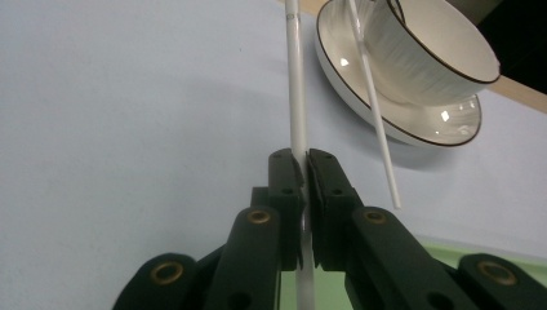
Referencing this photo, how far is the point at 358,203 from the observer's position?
7.7 cm

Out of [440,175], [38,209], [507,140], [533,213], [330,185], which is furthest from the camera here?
[507,140]

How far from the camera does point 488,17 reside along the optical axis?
3.707 ft

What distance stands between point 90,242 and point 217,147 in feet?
0.272

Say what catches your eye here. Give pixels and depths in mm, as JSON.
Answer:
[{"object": "thin white chopstick", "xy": [297, 97], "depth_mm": 111}]

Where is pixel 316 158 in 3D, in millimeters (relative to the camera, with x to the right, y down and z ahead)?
(14, 1, 94)

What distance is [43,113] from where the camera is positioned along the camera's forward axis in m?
0.148

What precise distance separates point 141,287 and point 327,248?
1.85 inches

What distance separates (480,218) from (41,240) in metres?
0.308

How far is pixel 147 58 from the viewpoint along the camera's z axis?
191 mm

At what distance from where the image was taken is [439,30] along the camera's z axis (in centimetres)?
26.2

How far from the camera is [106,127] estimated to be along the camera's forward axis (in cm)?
15.8

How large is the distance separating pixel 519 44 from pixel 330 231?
5.024 ft

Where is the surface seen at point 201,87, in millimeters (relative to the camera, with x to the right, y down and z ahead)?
(-51, -48, 197)

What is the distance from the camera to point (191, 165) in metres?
0.166

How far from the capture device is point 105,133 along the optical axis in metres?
0.156

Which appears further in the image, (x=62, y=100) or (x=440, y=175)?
(x=440, y=175)

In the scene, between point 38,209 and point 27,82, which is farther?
point 27,82
